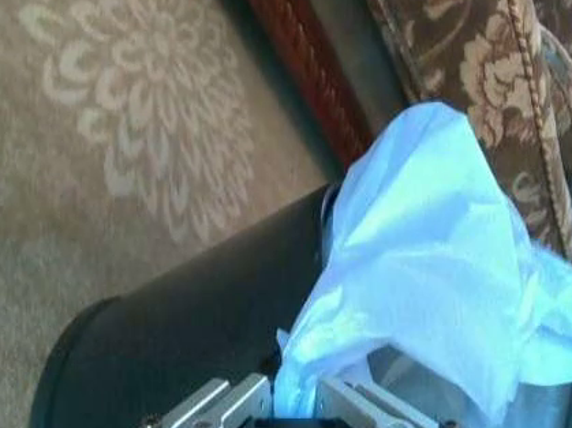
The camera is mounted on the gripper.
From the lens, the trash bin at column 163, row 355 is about 30 cm away.
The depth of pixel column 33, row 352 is 36 cm.
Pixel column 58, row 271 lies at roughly 40 cm from the camera.
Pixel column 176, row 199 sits 57 cm from the camera.
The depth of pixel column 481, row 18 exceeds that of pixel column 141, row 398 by 40 cm.
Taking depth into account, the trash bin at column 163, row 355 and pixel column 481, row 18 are 63 cm apart.
